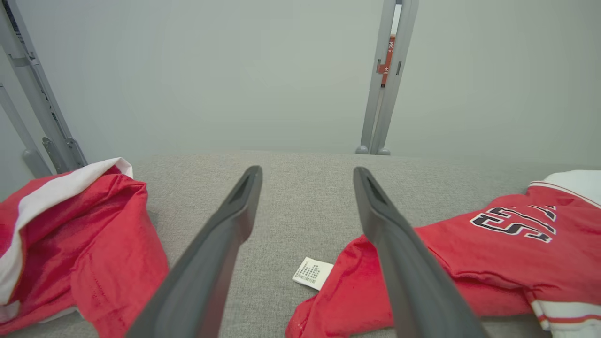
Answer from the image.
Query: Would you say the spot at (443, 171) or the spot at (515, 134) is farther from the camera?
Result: The spot at (515, 134).
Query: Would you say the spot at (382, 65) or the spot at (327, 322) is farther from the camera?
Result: The spot at (382, 65).
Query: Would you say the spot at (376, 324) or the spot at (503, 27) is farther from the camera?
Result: The spot at (503, 27).
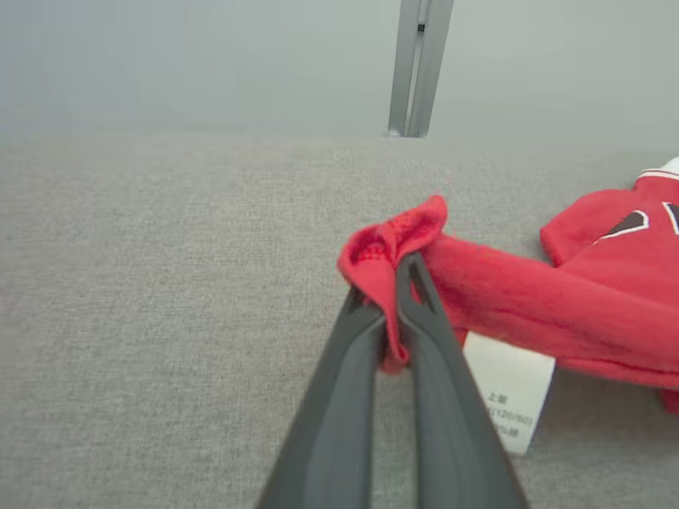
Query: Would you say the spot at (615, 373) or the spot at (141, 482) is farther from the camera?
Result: The spot at (141, 482).
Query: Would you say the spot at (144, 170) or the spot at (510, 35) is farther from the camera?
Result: The spot at (510, 35).
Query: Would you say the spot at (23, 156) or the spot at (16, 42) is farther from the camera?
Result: The spot at (16, 42).
